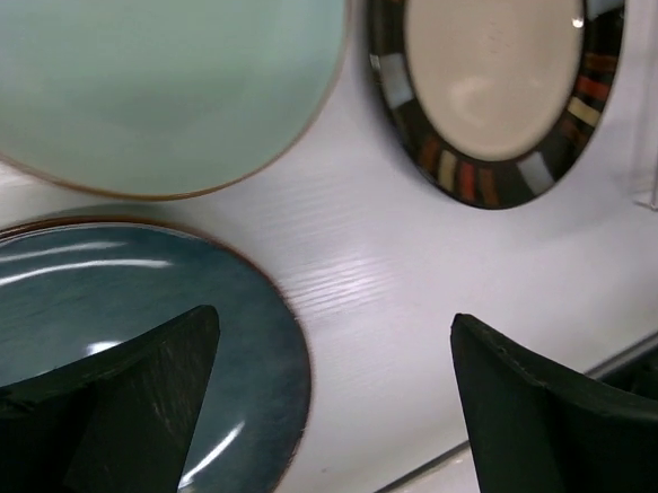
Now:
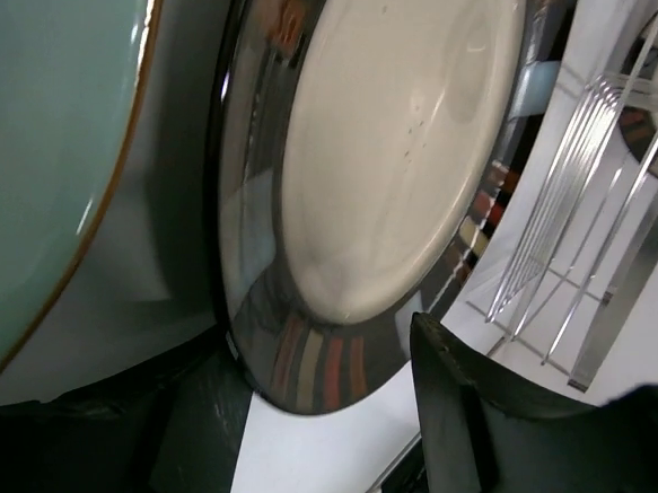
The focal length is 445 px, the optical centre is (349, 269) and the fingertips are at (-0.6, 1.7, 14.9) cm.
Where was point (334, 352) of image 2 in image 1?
[466, 171]
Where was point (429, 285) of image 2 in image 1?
[548, 149]
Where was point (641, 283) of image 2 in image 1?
out of view
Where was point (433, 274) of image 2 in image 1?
[549, 141]
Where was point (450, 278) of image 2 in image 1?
[567, 142]
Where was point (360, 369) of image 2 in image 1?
[491, 190]
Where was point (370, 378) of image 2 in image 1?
[505, 198]
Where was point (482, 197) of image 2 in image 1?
[584, 81]
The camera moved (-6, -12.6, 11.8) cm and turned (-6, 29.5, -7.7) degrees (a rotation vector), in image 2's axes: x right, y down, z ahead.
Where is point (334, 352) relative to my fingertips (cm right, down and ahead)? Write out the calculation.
Match in image 1: (466, 171)
Lens distortion: small
Corrected for the turn = (466, 171) rotated by (6, -29.5, 7.7) degrees = (248, 122)
Shift in y = 122 - 352 = -230 px
Pixels from centre = 122 - 269 = -147 px
Depth = (focal length * move down - pixels from centre * move ahead) / shift = (445 * (-12.6) - (-147) * 11.8) / (-230) = (-5607 - (-1734.6)) / (-230) = -3872.4 / (-230) = 16.8 cm
Right of the camera = (x - centre x) * depth / focal length = (334 - 349) * 16.8 / 445 = -0.6 cm
Down from the camera = (y - centre y) * depth / focal length = (352 - 269) * 16.8 / 445 = 3.1 cm
Offset = (right, down, depth) - fingertips = (-0.6, 3.1, 16.8) - (-0.6, 1.7, 14.9) = (0.0, 1.4, 1.9) cm
Between the fingers? no
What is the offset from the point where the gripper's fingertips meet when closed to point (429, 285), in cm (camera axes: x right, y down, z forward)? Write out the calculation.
Match in image 1: (548, 149)
Lens distortion: small
Corrected for the turn = (548, 149) rotated by (6, -29.5, 7.7) degrees = (326, 122)
Shift in y = 122 - 285 = -163 px
Pixels from centre = 122 - 269 = -147 px
Depth = (focal length * move down - pixels from centre * move ahead) / shift = (445 * (-12.6) - (-147) * 11.8) / (-163) = (-5607 - (-1734.6)) / (-163) = -3872.4 / (-163) = 23.8 cm
Right of the camera = (x - centre x) * depth / focal length = (429 - 349) * 23.8 / 445 = 4.3 cm
Down from the camera = (y - centre y) * depth / focal length = (285 - 269) * 23.8 / 445 = 0.9 cm
Offset = (right, down, depth) - fingertips = (4.3, 0.9, 23.8) - (-0.6, 1.7, 14.9) = (4.9, -0.8, 8.9) cm
Between the fingers? no
